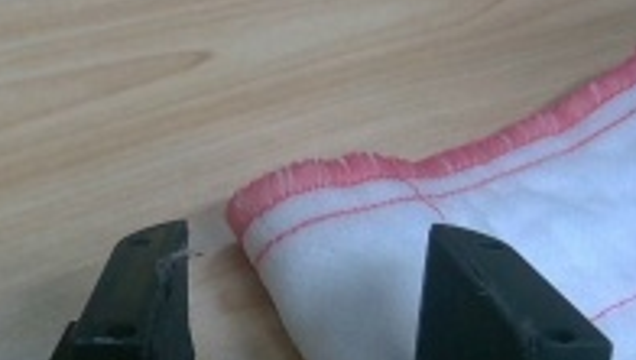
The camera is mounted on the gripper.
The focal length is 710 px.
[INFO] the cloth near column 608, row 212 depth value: 15.6 centimeters.
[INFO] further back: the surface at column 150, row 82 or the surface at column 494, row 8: The surface at column 494, row 8.
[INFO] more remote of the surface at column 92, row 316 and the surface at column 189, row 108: The surface at column 189, row 108.
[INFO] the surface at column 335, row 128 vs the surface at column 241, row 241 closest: The surface at column 241, row 241.
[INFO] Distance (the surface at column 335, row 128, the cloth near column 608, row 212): 6.0 centimeters.
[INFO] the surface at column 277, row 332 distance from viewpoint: 12.5 centimeters.
